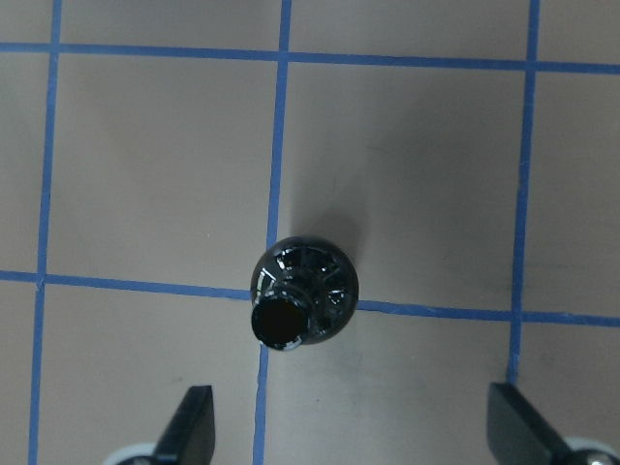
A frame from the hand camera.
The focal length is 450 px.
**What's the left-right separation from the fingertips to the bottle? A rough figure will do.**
left: 24 mm

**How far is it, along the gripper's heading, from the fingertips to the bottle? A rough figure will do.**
approx. 40 mm

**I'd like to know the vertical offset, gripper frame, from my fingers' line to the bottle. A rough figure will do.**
up: 16 mm

